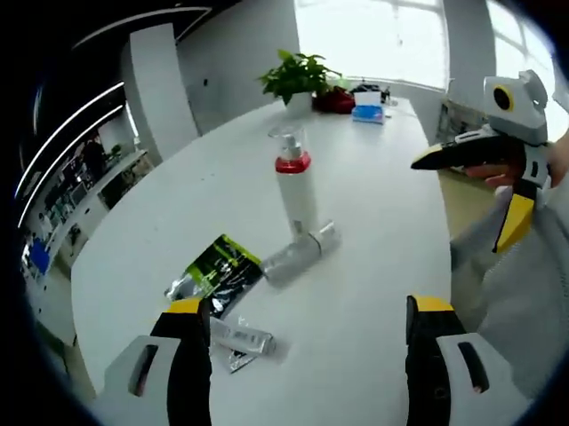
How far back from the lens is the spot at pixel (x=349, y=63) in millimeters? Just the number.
1509
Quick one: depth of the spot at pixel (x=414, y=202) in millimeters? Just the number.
313
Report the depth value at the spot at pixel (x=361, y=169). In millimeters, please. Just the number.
415
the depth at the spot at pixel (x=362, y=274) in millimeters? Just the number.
232
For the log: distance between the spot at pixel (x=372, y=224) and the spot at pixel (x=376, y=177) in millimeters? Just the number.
143
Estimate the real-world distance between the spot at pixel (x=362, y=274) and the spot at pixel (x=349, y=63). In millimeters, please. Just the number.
2250
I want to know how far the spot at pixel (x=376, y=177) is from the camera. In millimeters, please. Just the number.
383
